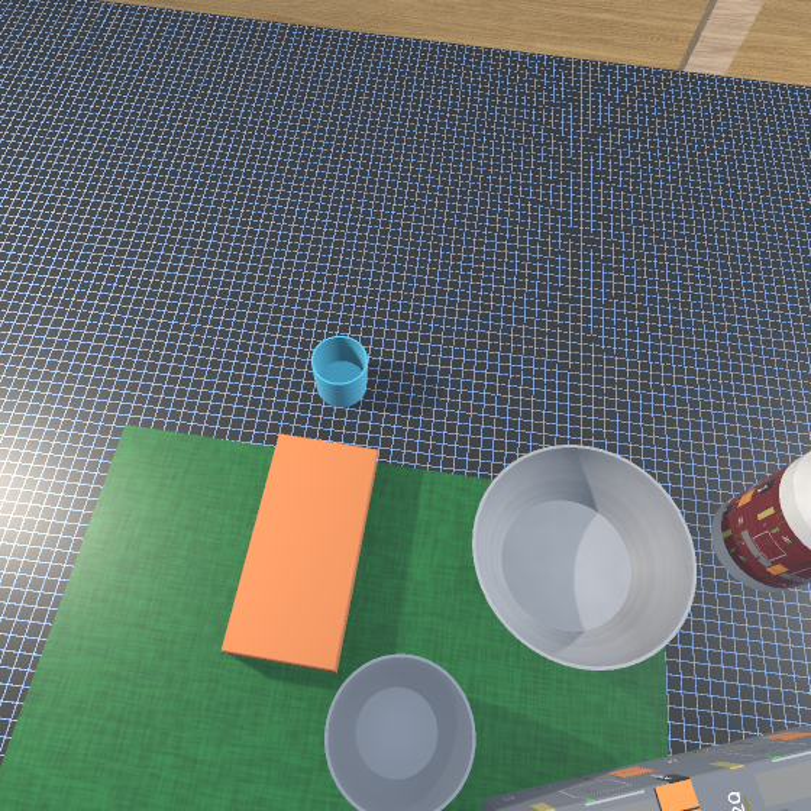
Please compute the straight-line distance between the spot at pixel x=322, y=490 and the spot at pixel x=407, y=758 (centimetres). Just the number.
17.1
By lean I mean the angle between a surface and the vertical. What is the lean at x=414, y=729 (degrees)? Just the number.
90
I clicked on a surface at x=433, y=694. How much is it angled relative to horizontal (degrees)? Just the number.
68
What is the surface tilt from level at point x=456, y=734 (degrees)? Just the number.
76
